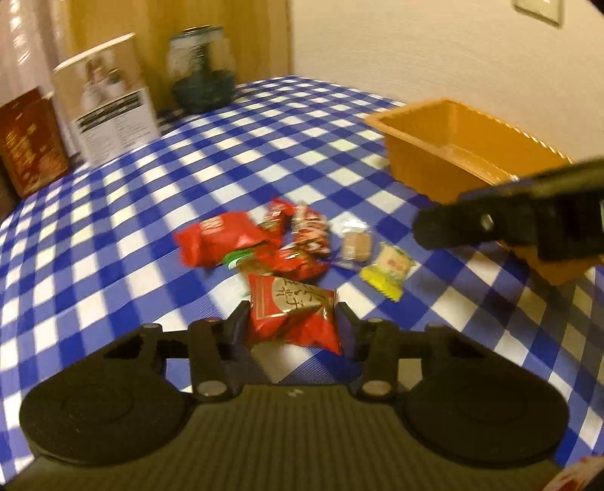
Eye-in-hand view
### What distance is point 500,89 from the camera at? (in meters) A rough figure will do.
roughly 0.32 meters

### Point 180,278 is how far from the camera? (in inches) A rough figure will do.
roughly 8 inches

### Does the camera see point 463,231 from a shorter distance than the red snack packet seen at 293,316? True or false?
true

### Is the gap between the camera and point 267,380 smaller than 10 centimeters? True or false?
false

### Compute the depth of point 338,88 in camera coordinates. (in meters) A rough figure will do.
roughly 0.55 meters

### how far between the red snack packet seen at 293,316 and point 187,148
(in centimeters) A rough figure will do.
roughly 33 centimeters

